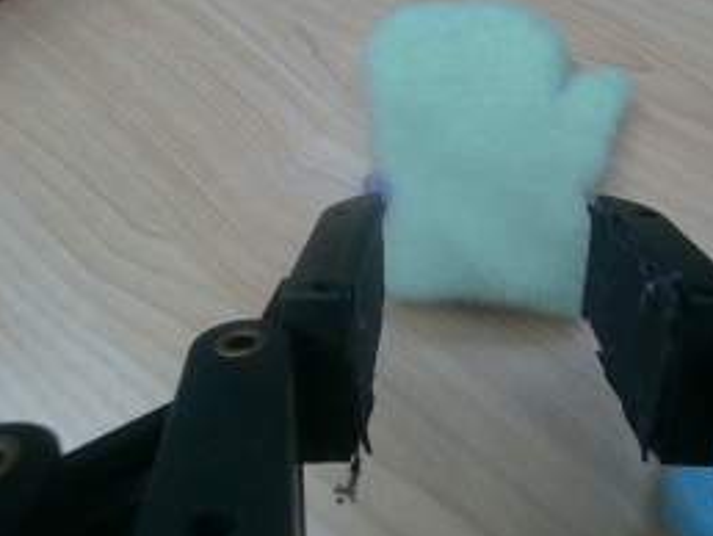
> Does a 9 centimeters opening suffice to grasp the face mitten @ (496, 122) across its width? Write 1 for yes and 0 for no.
1
